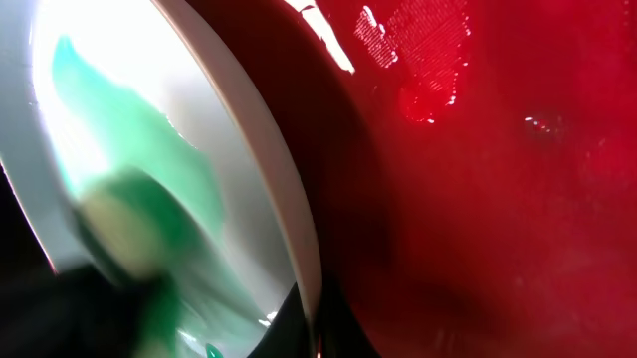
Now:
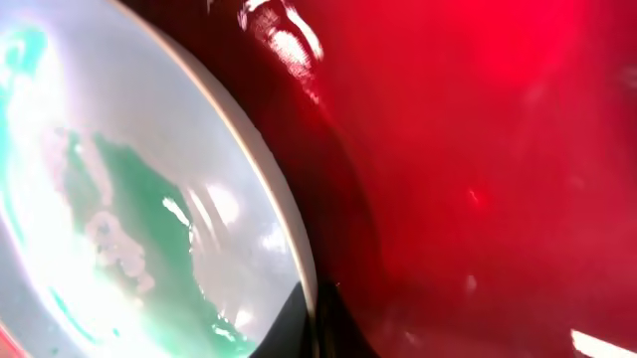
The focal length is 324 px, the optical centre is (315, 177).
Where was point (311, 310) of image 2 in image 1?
on the gripper
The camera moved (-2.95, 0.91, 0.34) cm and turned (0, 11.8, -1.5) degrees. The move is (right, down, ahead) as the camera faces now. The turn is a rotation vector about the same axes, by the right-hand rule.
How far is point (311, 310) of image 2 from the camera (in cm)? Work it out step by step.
In image 1: it moves with the camera, so can't triangulate
Depth by eye ≈ 8.2 cm
